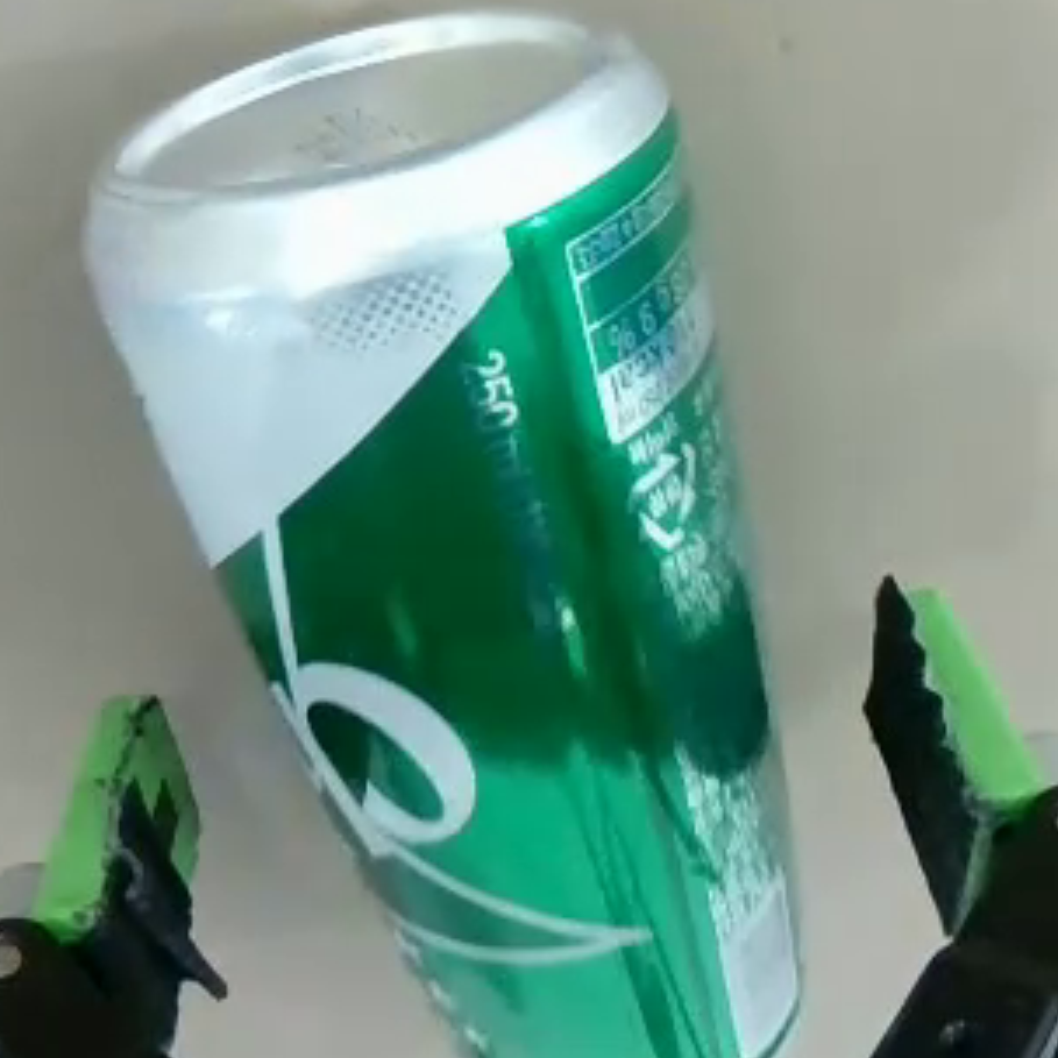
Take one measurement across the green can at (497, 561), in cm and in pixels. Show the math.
True size ≈ 4.4 cm
Opposite edges: (238, 611), (742, 514)
Apparent size = √((742 − 238)² + (611 − 514)²) = 513 px
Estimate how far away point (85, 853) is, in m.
0.108
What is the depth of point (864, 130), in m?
0.140
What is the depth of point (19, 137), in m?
0.128
